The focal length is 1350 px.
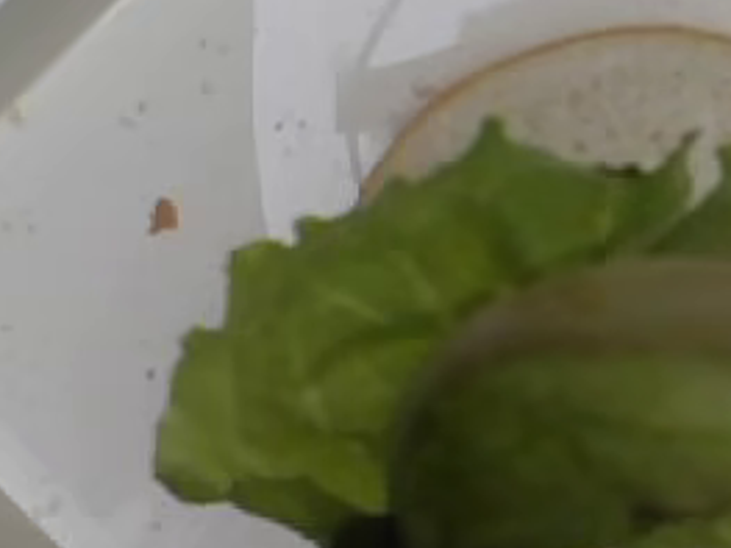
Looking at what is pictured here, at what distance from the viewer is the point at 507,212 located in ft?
0.394

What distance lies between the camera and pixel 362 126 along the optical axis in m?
0.228

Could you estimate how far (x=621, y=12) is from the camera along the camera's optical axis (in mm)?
216

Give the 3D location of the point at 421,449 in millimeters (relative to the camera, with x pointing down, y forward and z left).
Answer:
(15, 113, -5)

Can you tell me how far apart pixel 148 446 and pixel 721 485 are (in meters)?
0.163

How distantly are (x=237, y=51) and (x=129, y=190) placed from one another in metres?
0.032

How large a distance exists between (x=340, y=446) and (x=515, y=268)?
0.072 ft

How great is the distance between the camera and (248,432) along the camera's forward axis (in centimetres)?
12.1

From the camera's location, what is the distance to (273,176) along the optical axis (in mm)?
233

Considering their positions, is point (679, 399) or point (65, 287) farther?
point (65, 287)

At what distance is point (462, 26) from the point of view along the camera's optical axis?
0.220 metres

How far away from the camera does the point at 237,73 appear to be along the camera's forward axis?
229 mm

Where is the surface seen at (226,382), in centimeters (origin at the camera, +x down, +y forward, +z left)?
(1.0, 12.1, 1.2)

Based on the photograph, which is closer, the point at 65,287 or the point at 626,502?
the point at 626,502

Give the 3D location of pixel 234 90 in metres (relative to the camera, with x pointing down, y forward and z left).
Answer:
(-0.031, 0.230, 0.022)

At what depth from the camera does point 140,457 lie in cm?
25.3

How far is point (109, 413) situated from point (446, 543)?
152mm

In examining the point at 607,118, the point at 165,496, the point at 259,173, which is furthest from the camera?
the point at 165,496

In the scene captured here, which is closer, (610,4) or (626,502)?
(626,502)

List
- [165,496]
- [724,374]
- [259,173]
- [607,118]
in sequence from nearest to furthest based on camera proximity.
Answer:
[724,374] → [607,118] → [259,173] → [165,496]

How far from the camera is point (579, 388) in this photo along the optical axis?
0.349 feet

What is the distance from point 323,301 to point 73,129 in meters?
0.130
